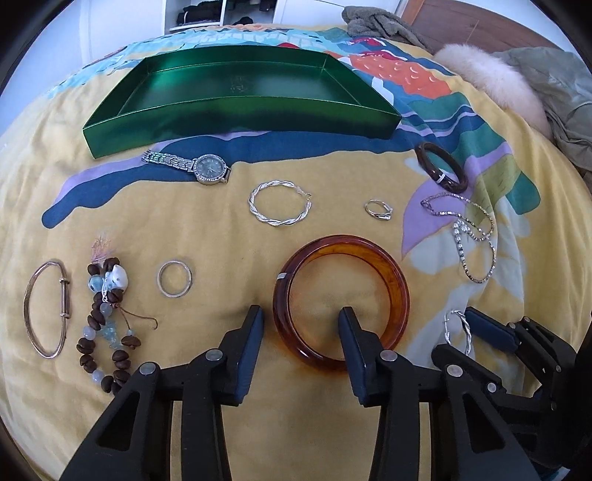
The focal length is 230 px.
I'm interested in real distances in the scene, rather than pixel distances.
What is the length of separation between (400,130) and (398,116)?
3.5 cm

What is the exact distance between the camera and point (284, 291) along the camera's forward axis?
10.8 cm

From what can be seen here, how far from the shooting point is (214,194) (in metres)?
0.137

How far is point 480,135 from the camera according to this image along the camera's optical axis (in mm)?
216

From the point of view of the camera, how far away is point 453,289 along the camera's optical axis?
0.435ft

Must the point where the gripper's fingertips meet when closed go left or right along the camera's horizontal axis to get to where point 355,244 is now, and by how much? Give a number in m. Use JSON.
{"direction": "right", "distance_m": 0.031}

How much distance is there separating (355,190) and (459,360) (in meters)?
0.135

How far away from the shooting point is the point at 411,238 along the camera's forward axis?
0.481 ft

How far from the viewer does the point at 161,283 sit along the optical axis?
10.5 cm

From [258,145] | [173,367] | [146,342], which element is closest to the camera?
[173,367]

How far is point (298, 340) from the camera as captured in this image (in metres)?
0.100

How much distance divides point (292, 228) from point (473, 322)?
5.69 inches

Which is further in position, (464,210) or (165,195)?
(464,210)

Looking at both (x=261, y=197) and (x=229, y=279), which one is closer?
(x=229, y=279)

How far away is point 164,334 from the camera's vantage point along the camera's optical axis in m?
0.094

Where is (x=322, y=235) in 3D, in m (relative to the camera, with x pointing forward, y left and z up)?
(0.136, -0.013, 0.010)

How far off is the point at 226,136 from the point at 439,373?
206mm

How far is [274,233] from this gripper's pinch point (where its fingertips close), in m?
0.048

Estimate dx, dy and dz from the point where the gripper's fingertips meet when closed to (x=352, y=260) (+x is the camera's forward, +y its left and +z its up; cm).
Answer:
(0.1, -3.0, 3.0)

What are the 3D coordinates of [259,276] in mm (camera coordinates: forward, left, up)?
(118, 22, -13)

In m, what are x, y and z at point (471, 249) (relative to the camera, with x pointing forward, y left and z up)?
(0.155, -0.146, 0.002)

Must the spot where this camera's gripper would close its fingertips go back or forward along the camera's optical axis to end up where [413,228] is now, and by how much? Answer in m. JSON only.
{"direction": "forward", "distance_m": 0.021}

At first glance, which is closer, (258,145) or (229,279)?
(229,279)

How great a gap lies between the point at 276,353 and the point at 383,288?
0.070m

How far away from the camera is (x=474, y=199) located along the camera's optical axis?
7.57 inches

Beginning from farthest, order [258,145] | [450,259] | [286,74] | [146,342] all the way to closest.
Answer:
[286,74]
[258,145]
[450,259]
[146,342]

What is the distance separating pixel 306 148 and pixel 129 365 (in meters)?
0.194
